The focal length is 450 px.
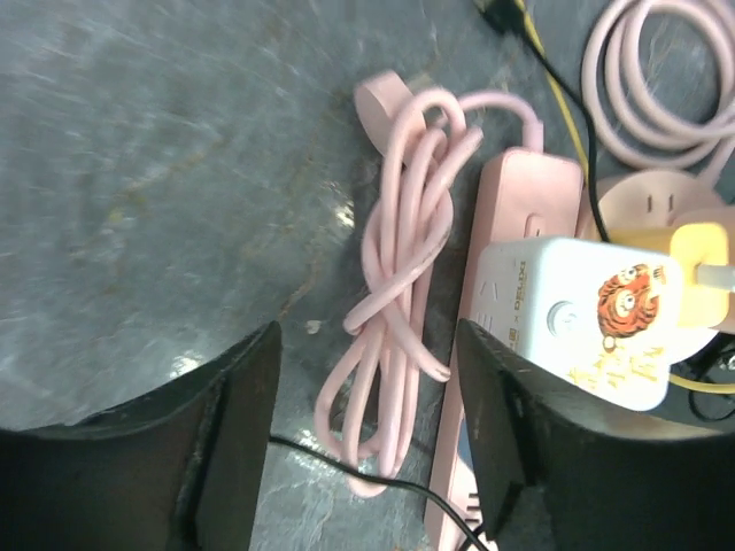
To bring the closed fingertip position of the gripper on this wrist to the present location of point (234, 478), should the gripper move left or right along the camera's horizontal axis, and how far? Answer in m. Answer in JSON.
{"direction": "left", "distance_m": 0.029}

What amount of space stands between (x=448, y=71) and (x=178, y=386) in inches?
7.87

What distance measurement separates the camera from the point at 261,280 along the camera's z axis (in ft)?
0.70

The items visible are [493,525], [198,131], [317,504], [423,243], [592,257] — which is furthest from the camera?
[317,504]

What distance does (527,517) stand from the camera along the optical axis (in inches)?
3.25

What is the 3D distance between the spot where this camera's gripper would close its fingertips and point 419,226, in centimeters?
5.7

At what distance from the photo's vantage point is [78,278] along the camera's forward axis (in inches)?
7.76

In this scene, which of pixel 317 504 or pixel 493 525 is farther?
pixel 317 504

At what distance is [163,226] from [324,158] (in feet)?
0.26

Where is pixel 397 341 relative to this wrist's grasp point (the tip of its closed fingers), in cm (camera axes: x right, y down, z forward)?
(1.1, 0.7, 3.1)

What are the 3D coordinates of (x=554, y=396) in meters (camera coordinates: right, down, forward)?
(0.034, 0.023, 0.085)

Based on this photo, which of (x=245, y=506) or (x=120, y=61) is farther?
(x=120, y=61)

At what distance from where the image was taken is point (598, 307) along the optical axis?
151mm

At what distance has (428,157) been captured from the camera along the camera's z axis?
0.18m

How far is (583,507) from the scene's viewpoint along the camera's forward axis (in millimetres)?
62

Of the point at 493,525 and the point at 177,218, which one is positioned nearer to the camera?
the point at 493,525

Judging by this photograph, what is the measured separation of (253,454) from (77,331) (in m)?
0.13

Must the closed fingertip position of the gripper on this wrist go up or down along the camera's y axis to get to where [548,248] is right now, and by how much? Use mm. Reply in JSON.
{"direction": "up", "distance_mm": 28}

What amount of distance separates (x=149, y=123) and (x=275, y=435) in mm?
156

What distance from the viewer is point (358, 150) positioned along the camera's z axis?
21.9 centimetres

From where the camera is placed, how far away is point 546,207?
212mm

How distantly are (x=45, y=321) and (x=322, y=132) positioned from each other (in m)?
0.15

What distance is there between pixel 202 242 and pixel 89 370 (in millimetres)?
76

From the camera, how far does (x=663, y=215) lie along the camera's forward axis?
0.735ft

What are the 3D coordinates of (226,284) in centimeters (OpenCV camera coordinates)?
(-6.9, 0.3, 21.0)

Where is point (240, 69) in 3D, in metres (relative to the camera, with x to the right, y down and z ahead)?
(-0.061, -0.095, 0.206)

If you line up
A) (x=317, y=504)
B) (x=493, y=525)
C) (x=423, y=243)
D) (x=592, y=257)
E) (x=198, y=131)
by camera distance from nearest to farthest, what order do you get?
(x=493, y=525), (x=592, y=257), (x=423, y=243), (x=198, y=131), (x=317, y=504)
